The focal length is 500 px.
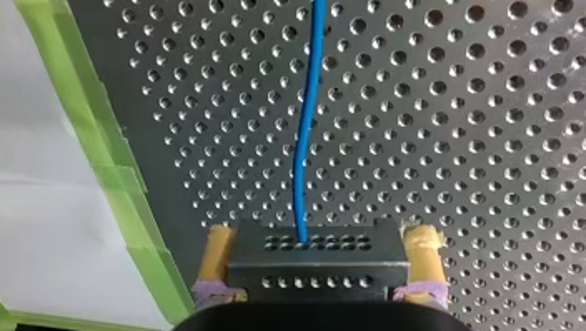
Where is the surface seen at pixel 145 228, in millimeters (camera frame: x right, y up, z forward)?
(-125, -54, 433)

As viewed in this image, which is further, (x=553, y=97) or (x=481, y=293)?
(x=481, y=293)

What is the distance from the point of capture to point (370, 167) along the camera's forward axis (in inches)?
12.84

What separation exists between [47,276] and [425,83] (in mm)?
451

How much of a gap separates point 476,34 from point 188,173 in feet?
0.734

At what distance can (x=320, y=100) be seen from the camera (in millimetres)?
307

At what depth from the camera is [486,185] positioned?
1.012 feet

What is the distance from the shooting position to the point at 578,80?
0.255 metres

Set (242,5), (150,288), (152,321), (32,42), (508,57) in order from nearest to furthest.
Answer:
(508,57), (242,5), (32,42), (150,288), (152,321)

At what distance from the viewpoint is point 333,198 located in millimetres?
352

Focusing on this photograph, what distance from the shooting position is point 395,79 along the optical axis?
284 millimetres

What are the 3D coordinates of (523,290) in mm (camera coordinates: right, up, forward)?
(165, -89, 352)

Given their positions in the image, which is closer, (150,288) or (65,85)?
(65,85)

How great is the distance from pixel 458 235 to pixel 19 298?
0.506m

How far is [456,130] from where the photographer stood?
0.973 feet

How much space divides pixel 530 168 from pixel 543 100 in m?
0.046

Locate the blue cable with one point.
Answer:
[307, 108]

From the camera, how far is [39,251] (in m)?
0.516
